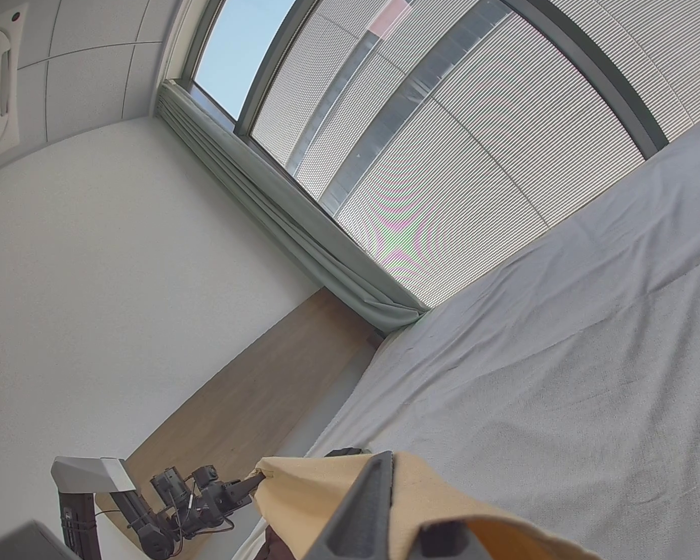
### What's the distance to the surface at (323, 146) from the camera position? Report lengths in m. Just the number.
1.37

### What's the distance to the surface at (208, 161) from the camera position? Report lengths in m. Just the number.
1.59

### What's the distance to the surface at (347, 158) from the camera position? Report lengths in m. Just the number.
1.33

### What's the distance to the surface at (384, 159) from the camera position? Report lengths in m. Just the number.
1.22

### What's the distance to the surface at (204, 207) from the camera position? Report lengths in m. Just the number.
1.53

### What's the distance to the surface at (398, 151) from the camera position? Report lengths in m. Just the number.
1.17

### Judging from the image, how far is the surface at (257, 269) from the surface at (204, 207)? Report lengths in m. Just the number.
0.54

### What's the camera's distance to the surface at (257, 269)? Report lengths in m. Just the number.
1.47

